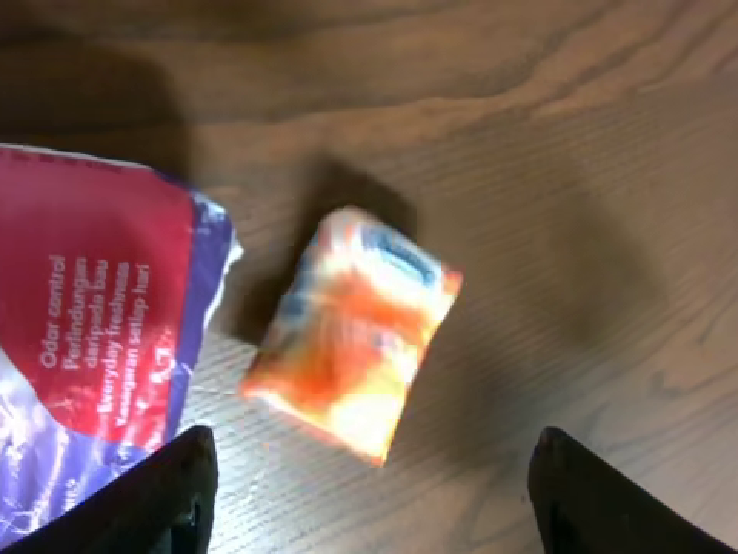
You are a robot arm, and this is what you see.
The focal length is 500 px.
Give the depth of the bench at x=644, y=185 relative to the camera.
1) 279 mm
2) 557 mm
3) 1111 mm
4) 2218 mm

1) 279 mm

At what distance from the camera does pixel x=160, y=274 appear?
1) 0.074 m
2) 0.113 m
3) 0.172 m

2) 0.113 m

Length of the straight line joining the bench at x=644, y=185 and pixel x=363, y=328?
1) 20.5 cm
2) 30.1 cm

1) 20.5 cm

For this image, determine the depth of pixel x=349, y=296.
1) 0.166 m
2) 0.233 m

1) 0.166 m

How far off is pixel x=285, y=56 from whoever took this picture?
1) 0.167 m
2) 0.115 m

1) 0.167 m

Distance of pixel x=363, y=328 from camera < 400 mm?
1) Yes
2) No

1) Yes

